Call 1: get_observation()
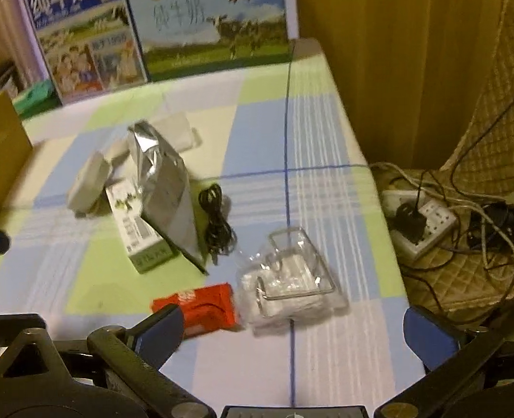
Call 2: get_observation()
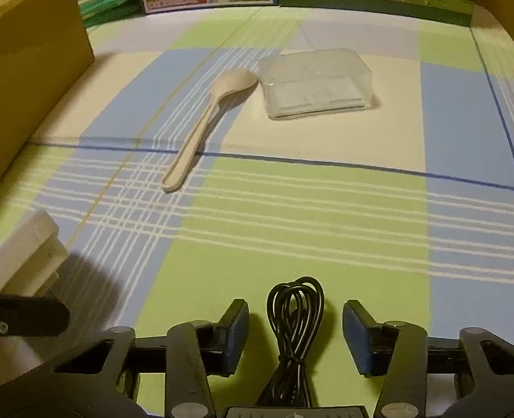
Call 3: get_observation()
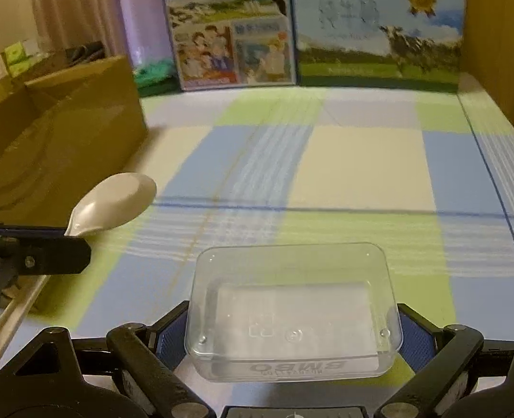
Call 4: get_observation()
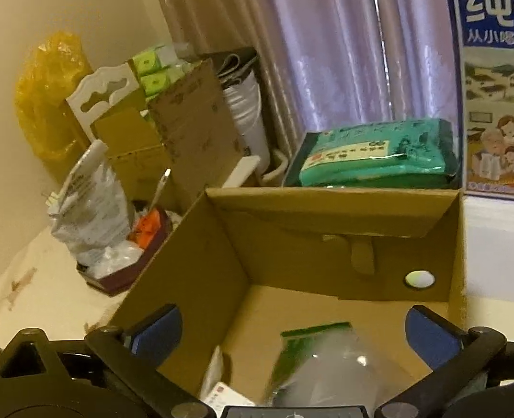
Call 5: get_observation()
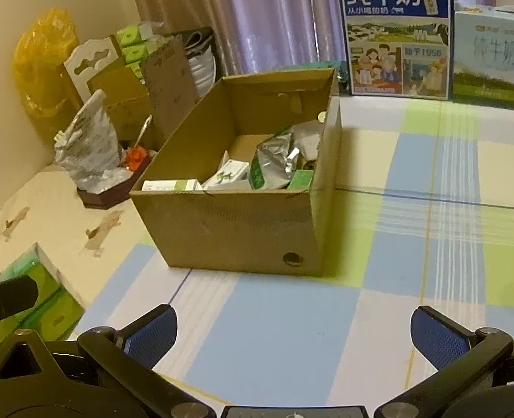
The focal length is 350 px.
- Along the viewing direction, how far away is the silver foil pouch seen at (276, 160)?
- Close to 51.8 cm.
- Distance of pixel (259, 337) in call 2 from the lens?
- Its depth is about 15.5 cm.
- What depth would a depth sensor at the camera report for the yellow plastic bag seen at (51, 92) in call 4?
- 107.1 cm, roughly.
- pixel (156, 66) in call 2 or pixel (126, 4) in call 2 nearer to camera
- The nearer one is pixel (156, 66) in call 2.
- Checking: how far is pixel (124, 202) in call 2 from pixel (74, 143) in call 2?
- They're about 11.0 cm apart.
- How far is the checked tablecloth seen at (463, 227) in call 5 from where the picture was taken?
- 41.2 cm from the camera.
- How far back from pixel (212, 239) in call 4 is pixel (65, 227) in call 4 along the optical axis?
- Pixel (65, 227) in call 4 is 57.5 cm farther back.
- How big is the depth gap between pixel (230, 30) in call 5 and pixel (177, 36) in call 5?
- Pixel (230, 30) in call 5 sits 23.6 cm further back.
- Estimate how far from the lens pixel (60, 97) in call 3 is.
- I'd estimate 48.5 cm.
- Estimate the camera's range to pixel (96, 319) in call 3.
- 26.6 cm, roughly.
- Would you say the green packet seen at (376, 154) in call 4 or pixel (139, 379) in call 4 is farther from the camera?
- The green packet seen at (376, 154) in call 4.
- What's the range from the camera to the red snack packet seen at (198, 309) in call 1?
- About 26.4 cm.
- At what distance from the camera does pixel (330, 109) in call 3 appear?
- 50.2 cm or so.
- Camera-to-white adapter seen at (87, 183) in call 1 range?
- 37.6 cm from the camera.
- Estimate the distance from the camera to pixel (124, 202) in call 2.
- Pixel (124, 202) in call 2 sits about 23.5 cm away.
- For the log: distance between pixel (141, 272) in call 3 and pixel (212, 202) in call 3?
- Approximately 10.6 cm.
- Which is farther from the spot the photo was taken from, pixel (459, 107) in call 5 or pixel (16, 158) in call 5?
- Pixel (16, 158) in call 5 is the farther one.
